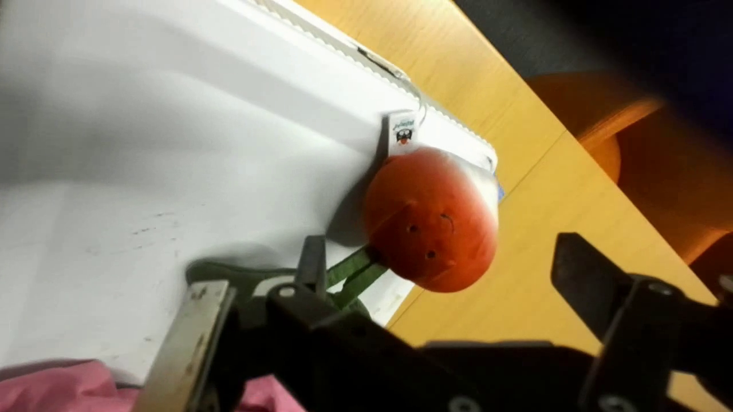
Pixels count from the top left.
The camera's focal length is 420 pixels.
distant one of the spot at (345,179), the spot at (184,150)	spot at (345,179)
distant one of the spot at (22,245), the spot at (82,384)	spot at (82,384)
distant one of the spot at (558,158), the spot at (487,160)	spot at (558,158)
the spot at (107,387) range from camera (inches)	10.0
